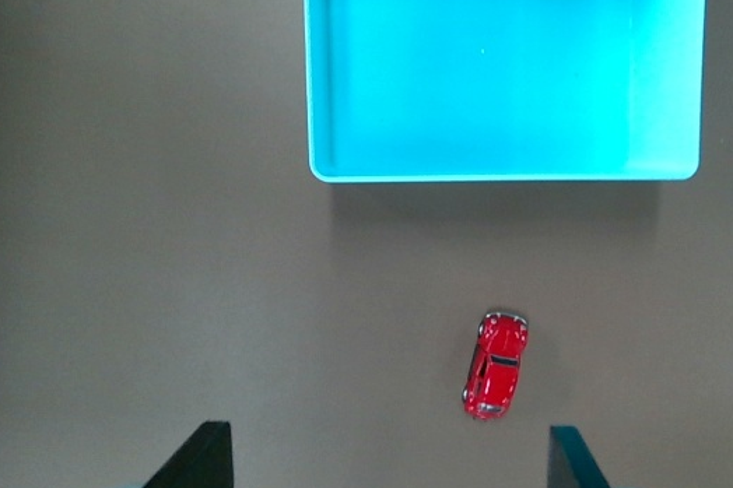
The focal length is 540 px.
Check whether the end effector's approach axis comes within 2 in of the toy near (491, 382). Return a boolean. false
How far are the fingers' ends from the blue box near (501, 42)? around 16.9 in
By how much should the gripper move forward to bring its tips level with the toy near (491, 382)? around 13.2 in
